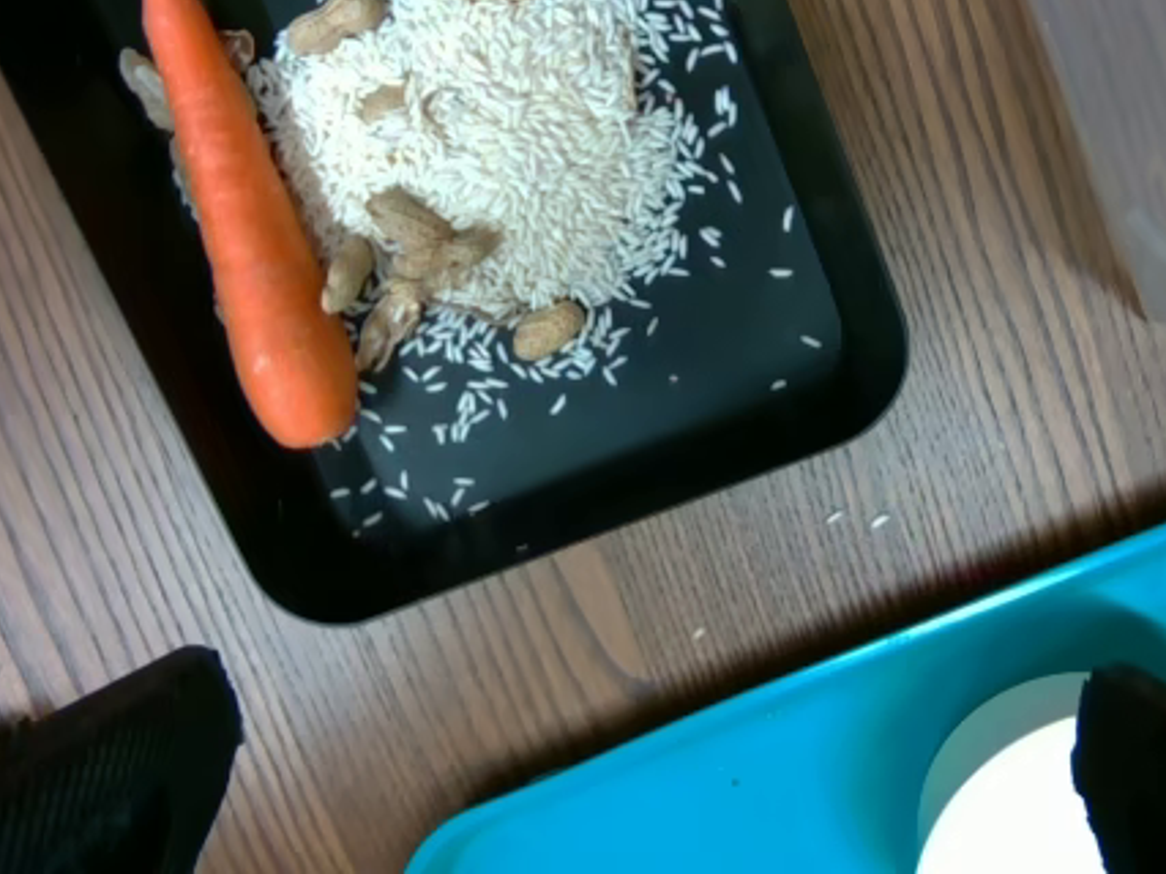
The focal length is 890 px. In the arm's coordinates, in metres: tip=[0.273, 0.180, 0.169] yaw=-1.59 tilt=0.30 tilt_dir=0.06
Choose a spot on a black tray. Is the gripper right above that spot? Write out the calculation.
Black tray: at (670, 435)
Spot straight below the gripper: (670, 410)
Offset right in the picture ≈ 0.000 m
Offset up in the picture ≈ -0.008 m
Picture right, in the arm's axes = (cos(yaw), sin(yaw)) = (cos(-1.59), sin(-1.59)) = (-0.019, -1.000)
Picture up, in the arm's axes = (-sin(yaw), cos(yaw)) = (1.000, -0.019)
Move = offset right × picture right + offset up × picture up = 0.000 × (-0.019, -1.000) + (-0.008) × (1.000, -0.019) = (-0.008, 0.000) m
New position = tip + move = (0.273, 0.180) + (-0.008, 0.000) = (0.265, 0.180) m
Distance to move = √((-0.008)² + 0.000²) = 0.008 m
Lined up (within 0.02 m)? 0.008 < 0.02, so yes
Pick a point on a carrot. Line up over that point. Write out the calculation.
Carrot: at (288, 340)
Spot straight below the gripper: (670, 410)
Offset right in the picture ≈ -0.103 m
Offset up in the picture ≈ 0.022 m
Picture right, in the arm's axes = (cos(yaw), sin(yaw)) = (cos(-1.59), sin(-1.59)) = (-0.019, -1.000)
Picture up, in the arm's axes = (-sin(yaw), cos(yaw)) = (1.000, -0.019)
Move = offset right × picture right + offset up × picture up = -0.103 × (-0.019, -1.000) + 0.022 × (1.000, -0.019) = (0.024, 0.103) m
New position = tip + move = (0.273, 0.180) + (0.024, 0.103) = (0.297, 0.283) m
Distance to move = √(0.024² + 0.103²) = 0.106 m
Lined up already (within 0.02 m)? 0.106 ≥ 0.02, so no
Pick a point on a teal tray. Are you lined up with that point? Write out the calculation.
Teal tray: at (768, 787)
Spot straight below the gripper: (670, 410)
Offset right in the picture ≈ 0.033 m
Offset up in the picture ≈ -0.123 m
Picture right, in the arm's axes = (cos(yaw), sin(yaw)) = (cos(-1.59), sin(-1.59)) = (-0.019, -1.000)
Picture up, in the arm's axes = (-sin(yaw), cos(yaw)) = (1.000, -0.019)
Move = offset right × picture right + offset up × picture up = 0.033 × (-0.019, -1.000) + (-0.123) × (1.000, -0.019) = (-0.124, -0.031) m
New position = tip + move = (0.273, 0.180) + (-0.124, -0.031) = (0.149, 0.149) m
Distance to move = √((-0.124)² + (-0.031)²) = 0.128 m
Lined up (within 0.02 m)? 0.128 ≥ 0.02, so no
